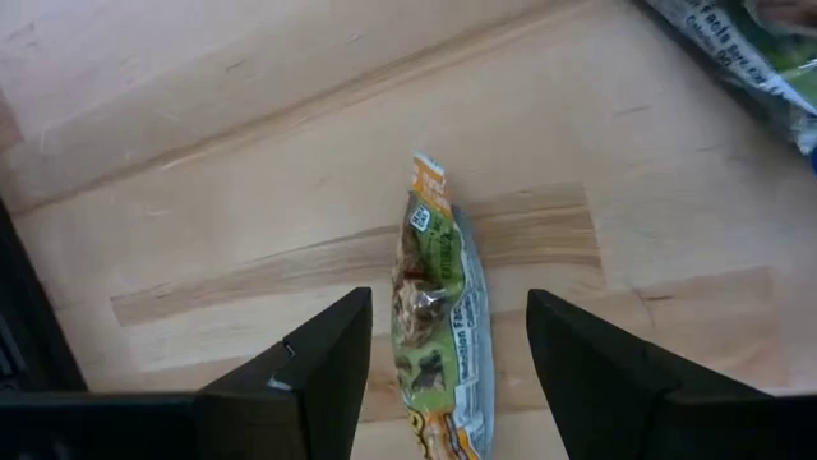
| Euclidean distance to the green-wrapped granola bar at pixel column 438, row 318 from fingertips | 1.4 in |
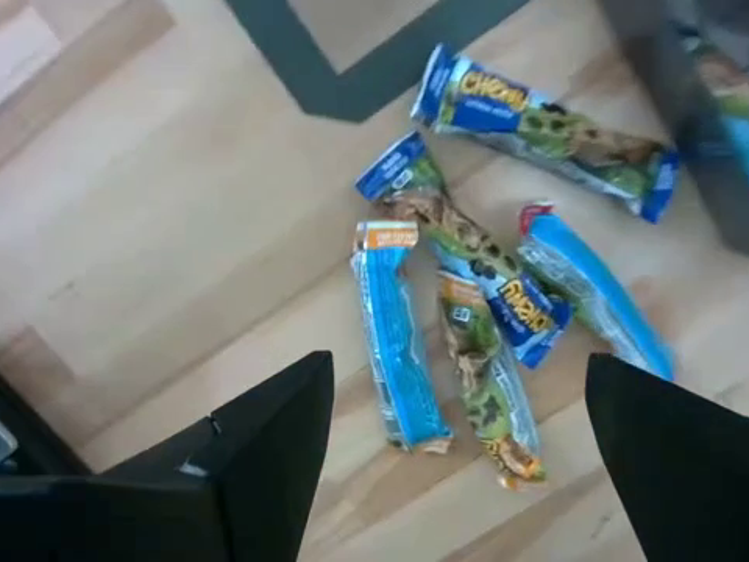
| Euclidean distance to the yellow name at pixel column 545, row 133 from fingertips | 6.4 in |
